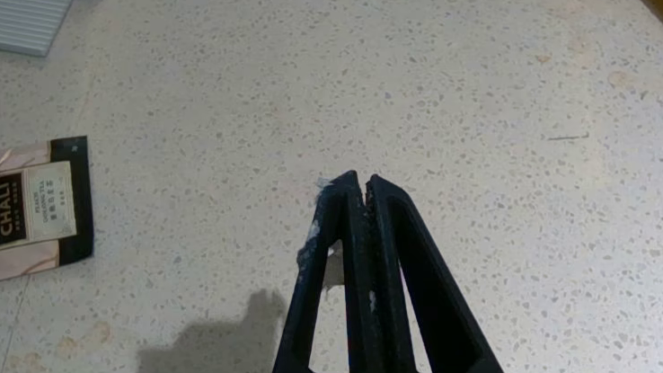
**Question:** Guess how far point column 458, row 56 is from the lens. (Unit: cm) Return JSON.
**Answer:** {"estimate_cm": 40.0}

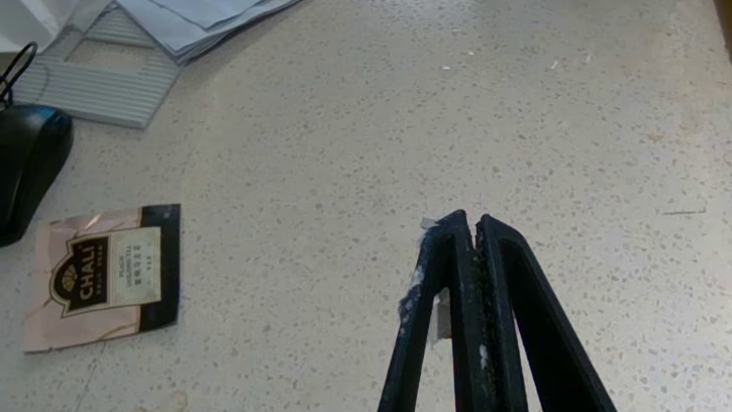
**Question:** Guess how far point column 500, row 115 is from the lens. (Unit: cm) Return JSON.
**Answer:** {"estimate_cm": 44.3}

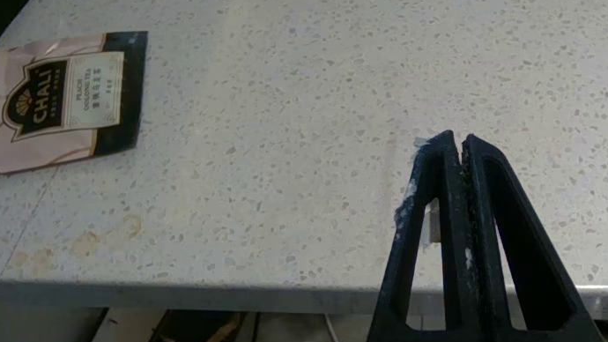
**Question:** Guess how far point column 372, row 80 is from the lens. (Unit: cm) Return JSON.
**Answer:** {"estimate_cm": 31.4}

